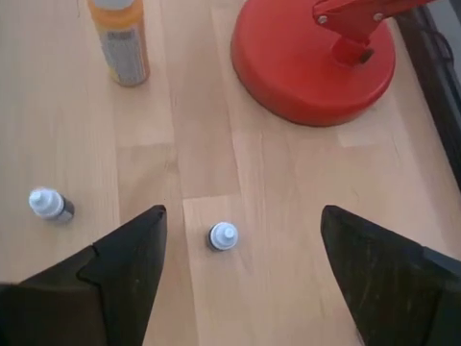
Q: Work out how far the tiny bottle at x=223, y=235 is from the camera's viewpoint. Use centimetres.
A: about 20.4 centimetres
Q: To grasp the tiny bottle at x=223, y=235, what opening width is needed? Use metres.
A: about 0.021 metres
